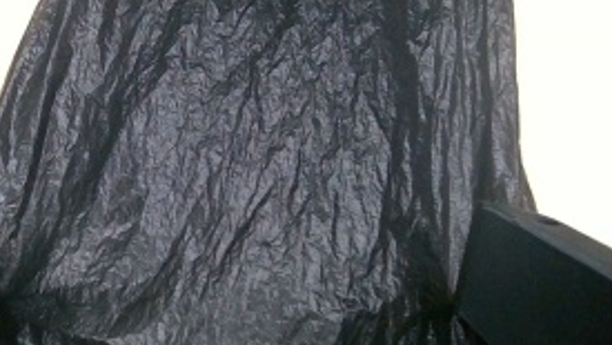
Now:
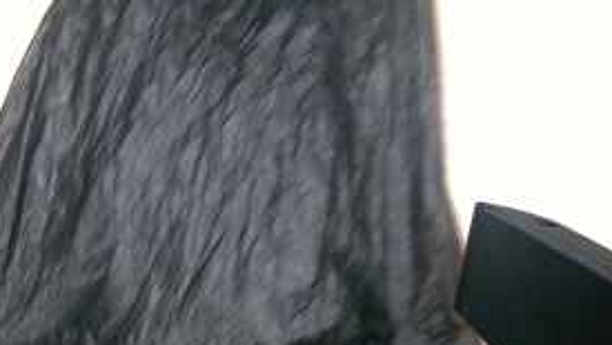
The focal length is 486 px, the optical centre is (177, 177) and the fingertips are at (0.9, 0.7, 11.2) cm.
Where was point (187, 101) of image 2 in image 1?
[230, 44]
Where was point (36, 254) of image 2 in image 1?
[55, 202]
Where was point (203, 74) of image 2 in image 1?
[249, 16]
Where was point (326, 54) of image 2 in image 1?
[386, 4]
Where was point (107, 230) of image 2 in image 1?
[136, 179]
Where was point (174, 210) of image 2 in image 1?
[214, 160]
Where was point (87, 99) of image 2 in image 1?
[118, 35]
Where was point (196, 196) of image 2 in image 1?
[239, 147]
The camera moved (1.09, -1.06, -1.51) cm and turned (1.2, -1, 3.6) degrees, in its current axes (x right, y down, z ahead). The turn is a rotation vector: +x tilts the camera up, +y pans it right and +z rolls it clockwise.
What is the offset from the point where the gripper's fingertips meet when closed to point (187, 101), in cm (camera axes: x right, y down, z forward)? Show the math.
In image 1: (230, 44)
Lens distortion: small
Without the rotation = (230, 44) rotated by (-1.2, 1, -3.6) degrees = (230, 51)
Parallax in y = 51 - 101 = -50 px
Pixels from centre = 51 - 177 = -126 px
Depth = (focal length * move down - pixels from centre * move ahead) / parallax = (486 * (-1.06) - (-126) * (-1.51)) / (-50) = (-515.16 - 190.26) / (-50) = -705.42 / (-50) = 14.1 cm
Right of the camera = (x - centre x) * depth / focal length = (187 - 177) * 14.1 / 486 = 0.3 cm
Down from the camera = (y - centre y) * depth / focal length = (101 - 177) * 14.1 / 486 = -2.2 cm
From the fingertips = (right, down, depth) - fingertips = (0.3, -2.2, 14.1) - (0.9, 0.7, 11.2) = (-0.6, -2.9, 2.9) cm
If I closed now, would that point be between the fingertips? no
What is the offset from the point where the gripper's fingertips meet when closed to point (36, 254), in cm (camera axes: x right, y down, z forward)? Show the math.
In image 1: (55, 202)
Lens distortion: small
Without the rotation = (55, 202) rotated by (-1.2, 1, -3.6) degrees = (66, 219)
Parallax in y = 219 - 254 = -35 px
Pixels from centre = 219 - 177 = 42 px
Depth = (focal length * move down - pixels from centre * move ahead) / parallax = (486 * (-1.06) - 42 * (-1.51)) / (-35) = (-515.16 - (-63.42)) / (-35) = -451.74 / (-35) = 12.9 cm
Right of the camera = (x - centre x) * depth / focal length = (36 - 177) * 12.9 / 486 = -3.7 cm
Down from the camera = (y - centre y) * depth / focal length = (254 - 177) * 12.9 / 486 = 2.0 cm
From the fingertips = (right, down, depth) - fingertips = (-3.7, 2.0, 12.9) - (0.9, 0.7, 11.2) = (-4.6, 1.3, 1.7) cm
If I closed now, would that point be between the fingertips? no
